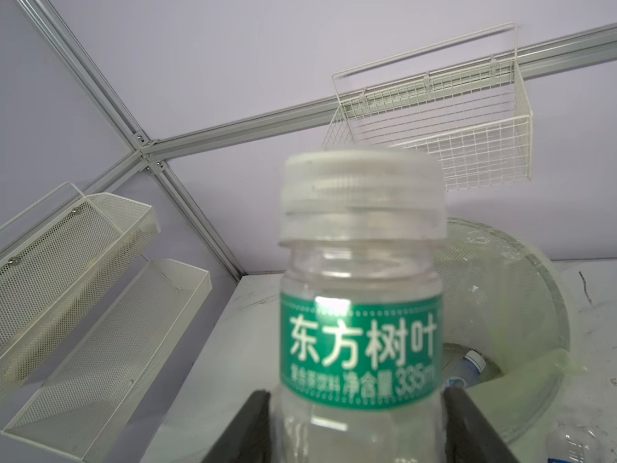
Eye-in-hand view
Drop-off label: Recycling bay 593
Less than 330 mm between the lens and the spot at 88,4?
No
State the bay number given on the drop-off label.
The drop-off label gives recycling bay 593.
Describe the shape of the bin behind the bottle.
The bin is round, with a wide circular opening.
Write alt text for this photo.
A gripper holds a clear plastic bottle in front of a translucent bin, with white mesh baskets mounted on metal rails around it.
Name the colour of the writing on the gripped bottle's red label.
The label is green; its writing is white.
